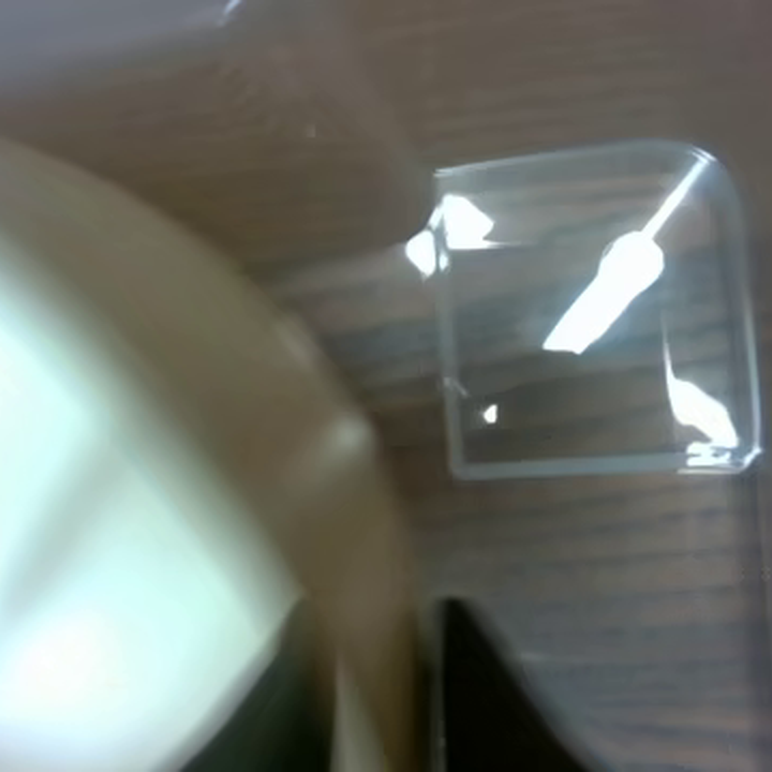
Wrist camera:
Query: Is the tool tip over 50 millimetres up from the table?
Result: yes
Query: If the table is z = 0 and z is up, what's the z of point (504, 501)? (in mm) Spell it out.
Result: zero millimetres
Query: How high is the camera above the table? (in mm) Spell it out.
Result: one hundred seventy-six millimetres
